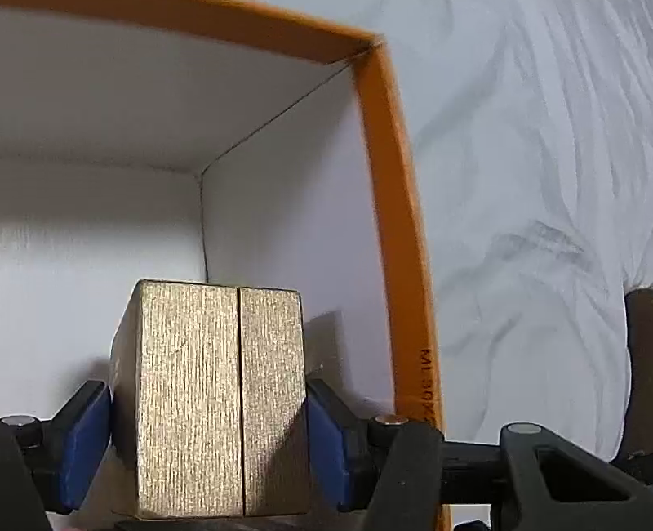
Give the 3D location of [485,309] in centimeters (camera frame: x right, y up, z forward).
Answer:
(9.5, -2.6, 35.3)

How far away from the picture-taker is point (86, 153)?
206 mm

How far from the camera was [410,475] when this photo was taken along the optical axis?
85mm

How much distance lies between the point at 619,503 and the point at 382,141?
11.3cm

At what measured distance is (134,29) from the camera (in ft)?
0.442

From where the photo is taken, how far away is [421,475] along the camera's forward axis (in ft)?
0.279

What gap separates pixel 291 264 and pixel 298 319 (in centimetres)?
5.7

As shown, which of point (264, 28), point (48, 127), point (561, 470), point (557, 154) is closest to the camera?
point (561, 470)

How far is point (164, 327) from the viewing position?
12.4cm

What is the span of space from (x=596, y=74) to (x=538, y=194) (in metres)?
0.240

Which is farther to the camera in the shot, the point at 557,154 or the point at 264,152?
the point at 557,154

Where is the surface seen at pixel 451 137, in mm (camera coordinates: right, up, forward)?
(79, 78, 367)

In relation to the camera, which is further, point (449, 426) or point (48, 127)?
point (449, 426)

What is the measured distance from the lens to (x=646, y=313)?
49.0 cm

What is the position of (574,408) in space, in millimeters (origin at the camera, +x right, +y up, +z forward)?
(178, -99, 398)

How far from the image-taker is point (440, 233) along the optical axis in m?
0.341

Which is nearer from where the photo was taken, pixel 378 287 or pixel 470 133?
pixel 378 287

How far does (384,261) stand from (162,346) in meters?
0.065

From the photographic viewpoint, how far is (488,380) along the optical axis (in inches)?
13.50

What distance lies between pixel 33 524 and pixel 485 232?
337 mm

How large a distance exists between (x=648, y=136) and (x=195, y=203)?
59.4cm

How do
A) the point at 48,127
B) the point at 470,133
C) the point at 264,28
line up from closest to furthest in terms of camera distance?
1. the point at 264,28
2. the point at 48,127
3. the point at 470,133

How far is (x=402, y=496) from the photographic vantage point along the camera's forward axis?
79 millimetres
